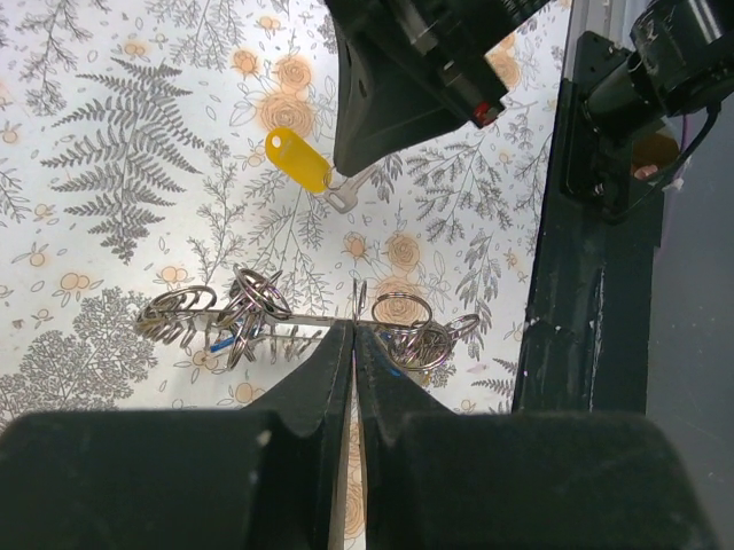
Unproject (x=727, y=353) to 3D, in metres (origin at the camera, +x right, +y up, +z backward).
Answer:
(0.348, -0.070, -0.419)

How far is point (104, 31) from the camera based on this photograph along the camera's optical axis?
33.3cm

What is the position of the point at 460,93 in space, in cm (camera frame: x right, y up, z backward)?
(4.5, 8.2, -19.9)

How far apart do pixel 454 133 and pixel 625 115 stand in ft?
0.524

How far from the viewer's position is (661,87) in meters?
0.351

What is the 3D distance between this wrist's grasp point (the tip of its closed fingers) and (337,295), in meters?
0.182

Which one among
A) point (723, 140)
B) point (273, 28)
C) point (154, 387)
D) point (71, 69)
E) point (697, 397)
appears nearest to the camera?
point (154, 387)

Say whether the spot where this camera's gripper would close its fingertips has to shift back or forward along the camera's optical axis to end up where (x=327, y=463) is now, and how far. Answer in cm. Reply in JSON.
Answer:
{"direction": "back", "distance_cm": 10.2}

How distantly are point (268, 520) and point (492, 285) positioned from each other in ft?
1.166

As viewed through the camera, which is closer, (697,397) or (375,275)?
(375,275)

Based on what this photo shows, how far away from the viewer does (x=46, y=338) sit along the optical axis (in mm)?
275

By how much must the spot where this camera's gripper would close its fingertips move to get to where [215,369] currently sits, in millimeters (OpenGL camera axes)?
(-93, -42, -147)

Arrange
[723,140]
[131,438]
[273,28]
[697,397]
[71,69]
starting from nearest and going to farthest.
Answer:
1. [131,438]
2. [71,69]
3. [273,28]
4. [697,397]
5. [723,140]

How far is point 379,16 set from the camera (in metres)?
0.158

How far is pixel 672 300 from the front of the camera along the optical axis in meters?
0.416

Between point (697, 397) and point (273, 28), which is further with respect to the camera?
point (697, 397)

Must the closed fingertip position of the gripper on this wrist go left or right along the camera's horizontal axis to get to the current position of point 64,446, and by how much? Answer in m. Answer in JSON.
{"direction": "left", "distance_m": 0.020}

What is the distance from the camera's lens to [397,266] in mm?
349

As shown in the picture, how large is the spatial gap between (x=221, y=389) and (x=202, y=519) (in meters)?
0.282

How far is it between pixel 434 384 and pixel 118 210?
25.5cm

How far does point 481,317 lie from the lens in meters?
0.358

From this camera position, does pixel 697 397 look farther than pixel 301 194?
Yes

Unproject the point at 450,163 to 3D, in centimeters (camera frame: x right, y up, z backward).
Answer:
(7.9, 10.0, -38.7)

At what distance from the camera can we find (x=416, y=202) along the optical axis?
0.368 metres

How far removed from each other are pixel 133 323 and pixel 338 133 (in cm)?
17.8

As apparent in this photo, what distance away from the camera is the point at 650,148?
17.85 inches

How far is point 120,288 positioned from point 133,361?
4.9cm
